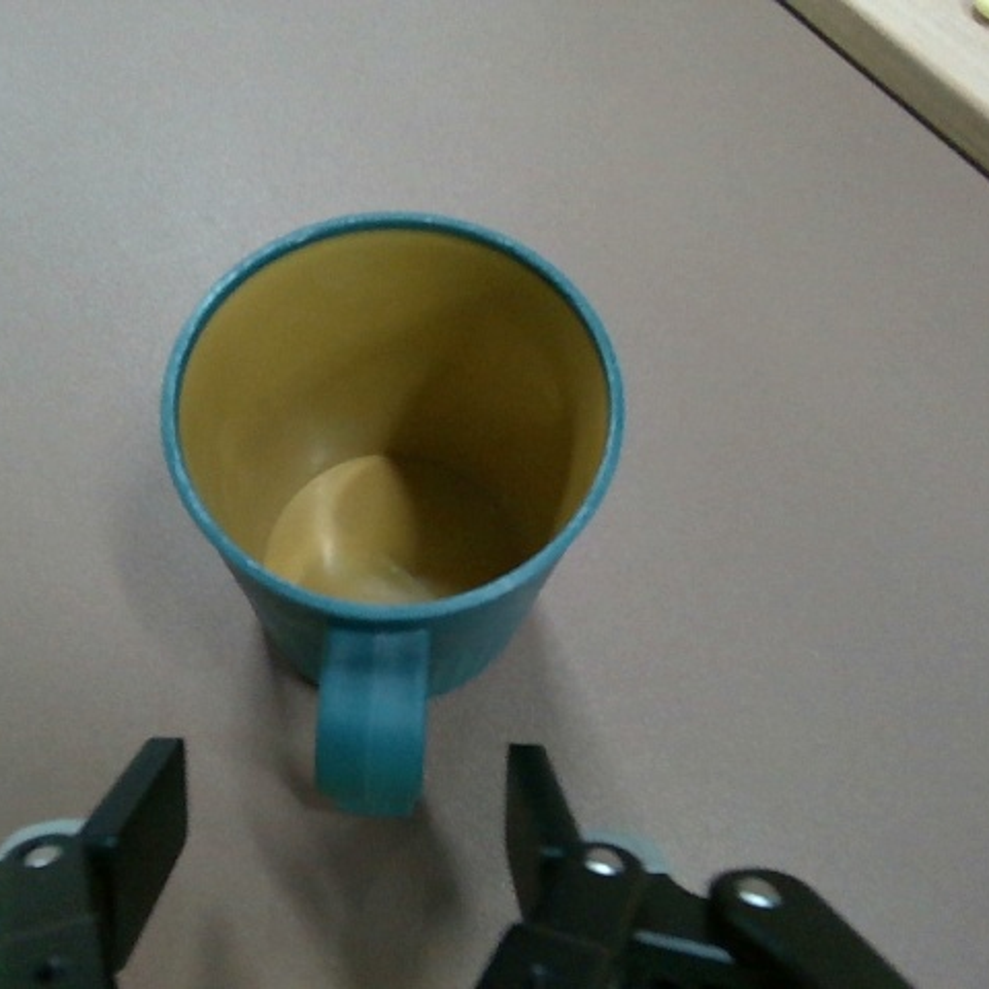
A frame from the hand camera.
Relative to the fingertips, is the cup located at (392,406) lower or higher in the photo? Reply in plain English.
The cup located at (392,406) is higher in the photo.
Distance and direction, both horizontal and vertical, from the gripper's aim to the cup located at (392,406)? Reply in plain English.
Just 9 mm to the right and 83 mm up.
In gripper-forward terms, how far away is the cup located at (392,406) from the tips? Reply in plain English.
That'd be 59 mm.
